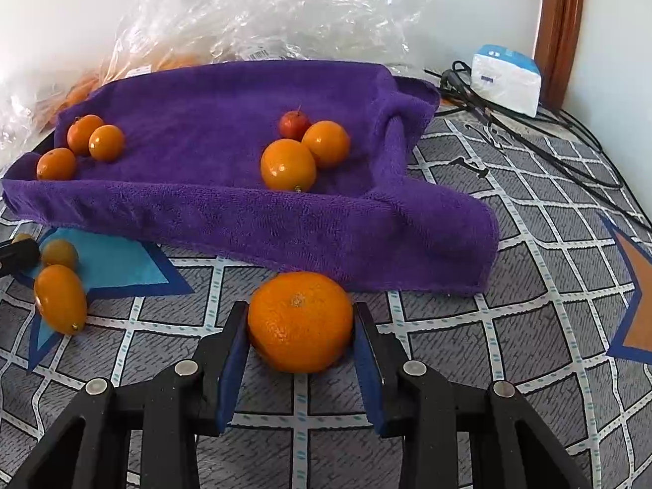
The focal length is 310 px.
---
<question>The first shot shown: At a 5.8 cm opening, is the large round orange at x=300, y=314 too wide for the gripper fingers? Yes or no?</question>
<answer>No.</answer>
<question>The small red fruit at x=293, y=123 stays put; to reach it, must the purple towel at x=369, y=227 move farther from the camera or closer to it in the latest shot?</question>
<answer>farther</answer>
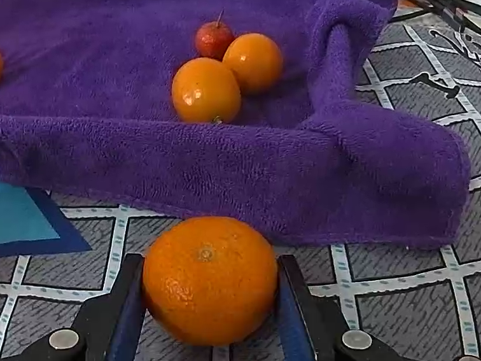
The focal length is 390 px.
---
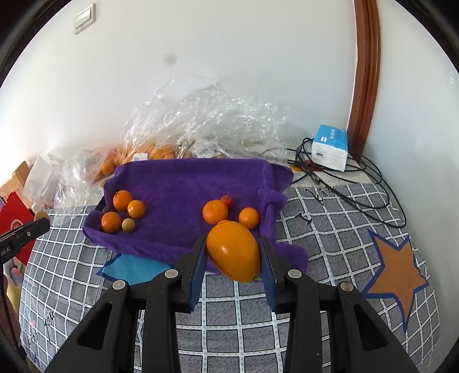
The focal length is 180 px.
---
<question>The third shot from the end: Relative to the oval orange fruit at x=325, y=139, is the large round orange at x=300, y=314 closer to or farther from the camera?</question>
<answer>closer</answer>
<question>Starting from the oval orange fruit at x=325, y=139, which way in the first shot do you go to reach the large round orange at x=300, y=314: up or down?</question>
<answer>down</answer>
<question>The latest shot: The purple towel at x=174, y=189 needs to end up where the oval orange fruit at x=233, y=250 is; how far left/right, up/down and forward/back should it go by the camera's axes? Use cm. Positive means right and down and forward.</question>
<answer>(+11.6, +4.3, -24.0)</answer>
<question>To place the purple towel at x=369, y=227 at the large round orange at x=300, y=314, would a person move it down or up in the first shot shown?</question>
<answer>down</answer>
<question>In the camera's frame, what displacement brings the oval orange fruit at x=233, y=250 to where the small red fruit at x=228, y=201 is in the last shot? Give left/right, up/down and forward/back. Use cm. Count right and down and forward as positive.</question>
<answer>(-0.7, -2.3, +18.8)</answer>
